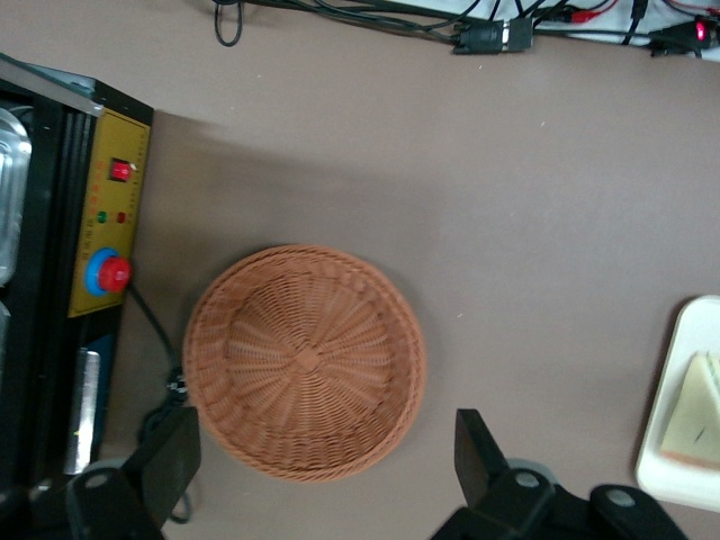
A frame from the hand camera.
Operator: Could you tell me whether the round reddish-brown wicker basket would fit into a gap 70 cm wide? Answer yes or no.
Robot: yes
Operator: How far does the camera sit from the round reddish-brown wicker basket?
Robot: 56.7 cm
